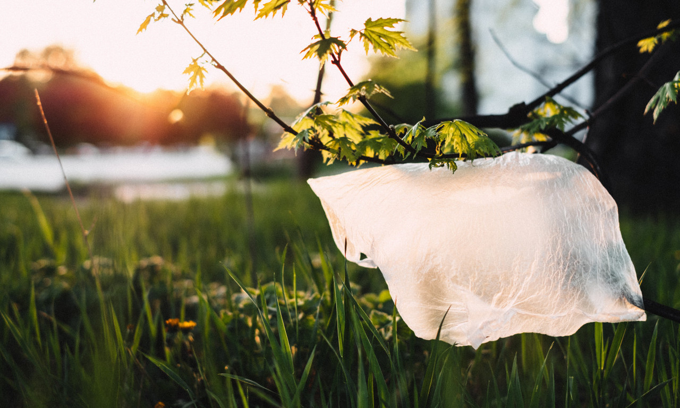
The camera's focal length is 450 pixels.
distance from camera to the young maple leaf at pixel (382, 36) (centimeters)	42.1
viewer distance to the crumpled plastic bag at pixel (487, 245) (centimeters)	42.4
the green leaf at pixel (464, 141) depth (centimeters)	42.9
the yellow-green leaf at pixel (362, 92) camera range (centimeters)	41.5
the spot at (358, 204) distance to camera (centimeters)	47.8
